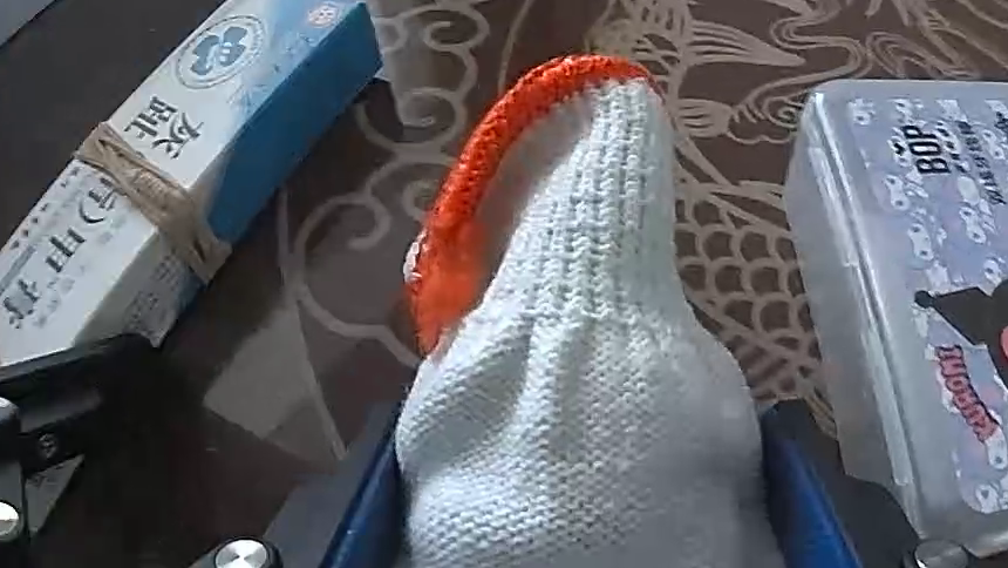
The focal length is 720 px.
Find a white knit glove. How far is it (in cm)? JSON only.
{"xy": [573, 485], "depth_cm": 8.5}
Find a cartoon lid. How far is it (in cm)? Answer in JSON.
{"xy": [983, 297], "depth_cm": 10.4}
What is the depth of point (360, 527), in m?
0.082
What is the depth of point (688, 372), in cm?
9.5
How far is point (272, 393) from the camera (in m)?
0.132
